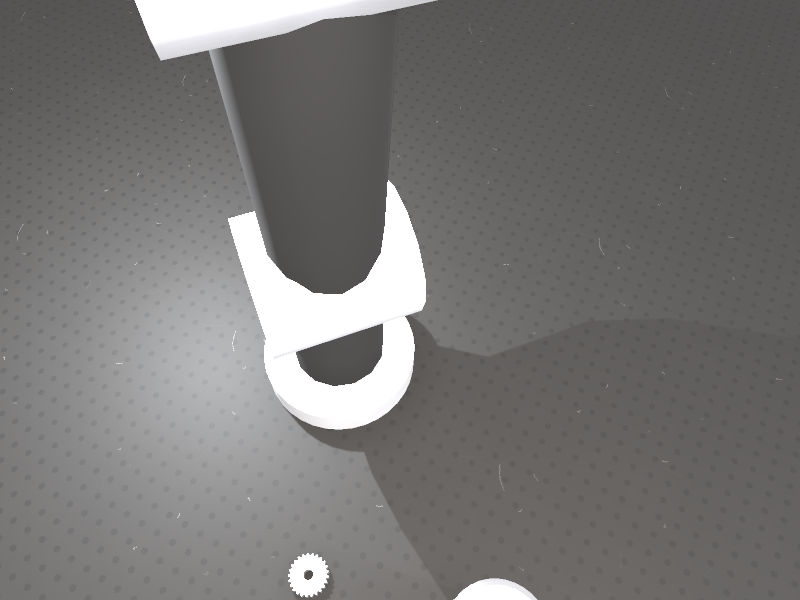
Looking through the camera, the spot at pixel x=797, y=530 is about 51 centimetres away.
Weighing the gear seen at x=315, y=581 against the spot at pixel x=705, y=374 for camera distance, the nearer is the gear seen at x=315, y=581.
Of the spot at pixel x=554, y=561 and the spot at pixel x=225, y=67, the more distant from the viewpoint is the spot at pixel x=554, y=561.
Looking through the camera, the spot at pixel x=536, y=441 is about 54 centimetres away.
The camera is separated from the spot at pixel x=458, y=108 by 77 centimetres.
